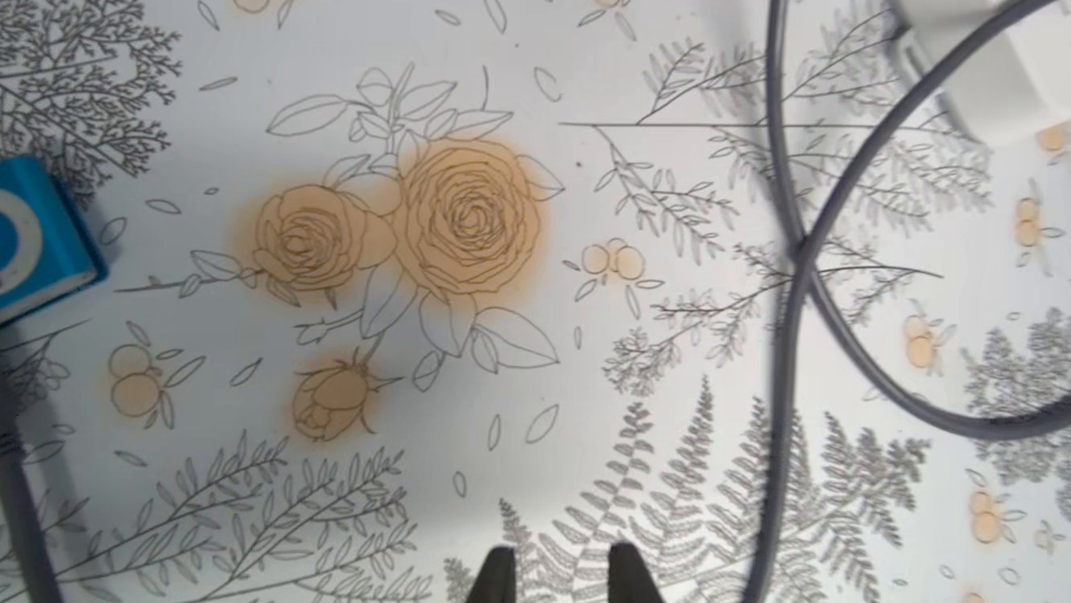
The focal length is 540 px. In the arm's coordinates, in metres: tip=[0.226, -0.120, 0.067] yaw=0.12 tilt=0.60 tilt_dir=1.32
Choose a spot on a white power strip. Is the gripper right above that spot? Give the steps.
White power strip: pixel (1052, 70)
Where the gripper would land: (507, 479)
Error right in the image ≈ 0.160 m
Error up in the image ≈ 0.111 m
Image right, in the arm's axes = (cos(yaw), sin(yaw)) = (cos(0.12), sin(0.12)) = (0.993, 0.120)
Image up, in the arm's axes = (-sin(yaw), cos(yaw)) = (-0.120, 0.993)
Move = error right × image right + error up × image up = 0.160 × (0.993, 0.120) + 0.111 × (-0.120, 0.993) = (0.146, 0.129) m
New position = tip + move = (0.226, -0.120) + (0.146, 0.129) = (0.372, 0.009) m
Length of the move = √(0.146² + 0.129²) = 0.195 m
Lined up (within 0.02 m)? 0.195 ≥ 0.02, so no
